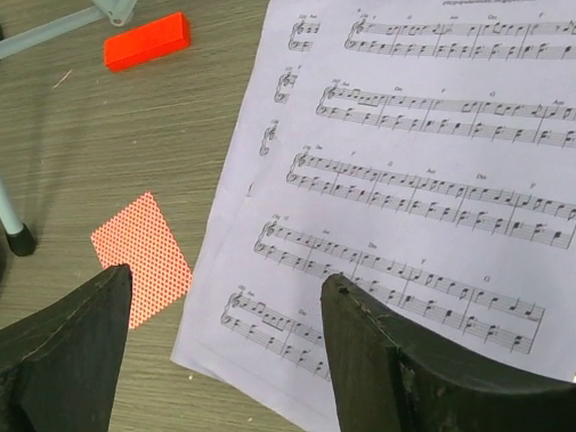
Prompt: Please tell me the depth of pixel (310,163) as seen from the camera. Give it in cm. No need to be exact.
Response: I'd estimate 33 cm.

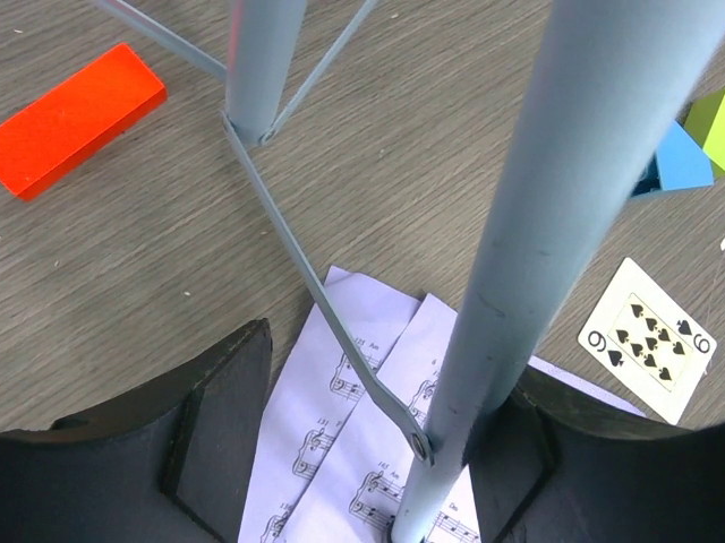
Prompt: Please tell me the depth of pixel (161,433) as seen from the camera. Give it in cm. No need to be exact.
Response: I'd estimate 7 cm.

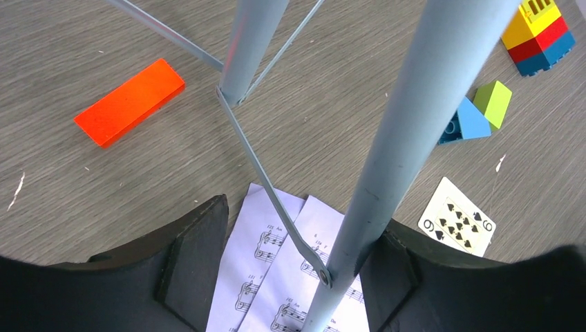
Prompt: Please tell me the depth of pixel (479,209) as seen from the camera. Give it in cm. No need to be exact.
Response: I'd estimate 32 cm.

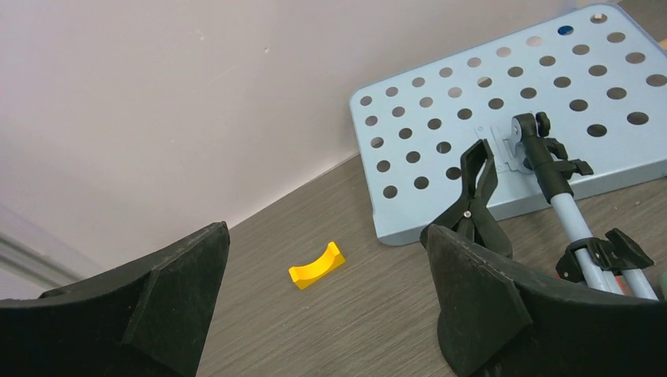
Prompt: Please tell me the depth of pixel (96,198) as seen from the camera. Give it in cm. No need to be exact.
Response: I'd estimate 53 cm.

